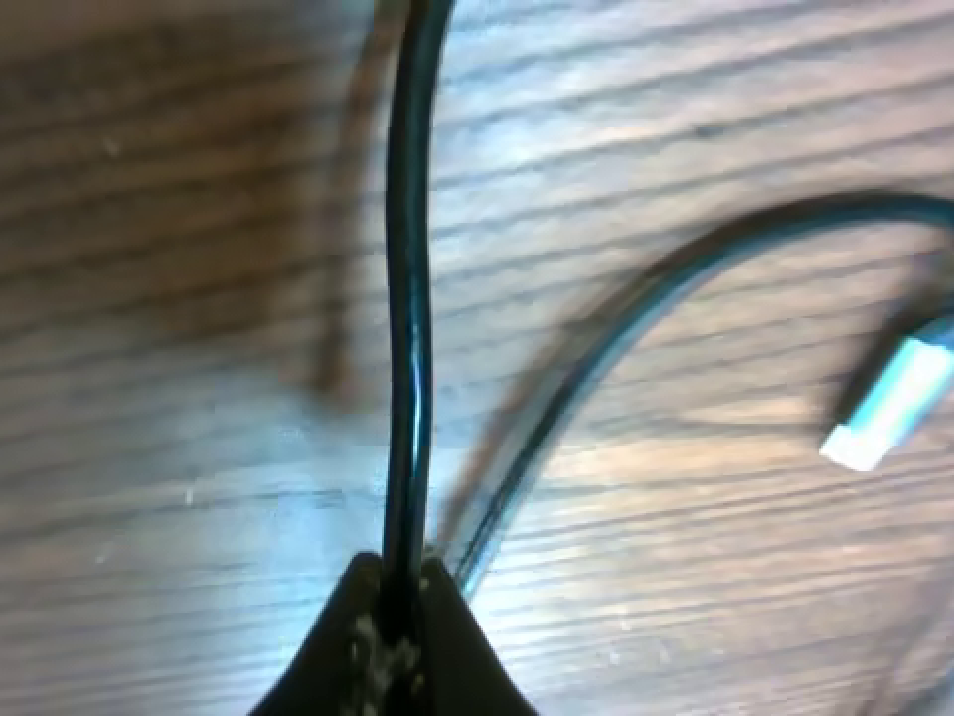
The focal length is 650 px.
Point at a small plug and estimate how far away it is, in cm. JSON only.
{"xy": [903, 384], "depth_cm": 12.7}
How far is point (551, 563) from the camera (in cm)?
13.5
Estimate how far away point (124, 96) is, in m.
0.086
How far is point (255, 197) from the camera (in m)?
0.094
